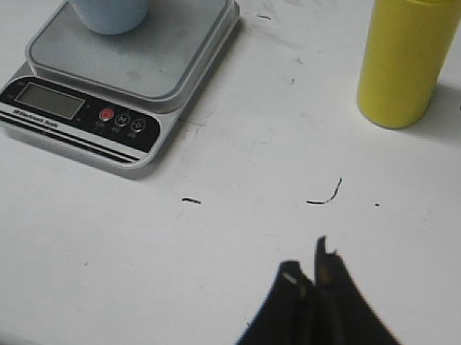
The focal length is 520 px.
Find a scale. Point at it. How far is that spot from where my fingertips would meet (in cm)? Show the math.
Where the fingertips would meet: pixel (316, 299), depth ≈ 11.7 cm
Scale: pixel (98, 99), depth ≈ 43.2 cm
Ahead = object depth - fingertip depth = 43.2 - 11.7 = 31.5 cm
Right of the fingertips ≈ -17.2 cm
Down from the fingertips ≈ -7.9 cm
Straight-line distance = √(ahead² + right² + down²) = √(31.5² + (-17.2)² + (-7.9)²) = 36.7 cm
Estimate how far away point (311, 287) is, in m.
0.098
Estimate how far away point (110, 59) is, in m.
0.437
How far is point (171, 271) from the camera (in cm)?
38.1
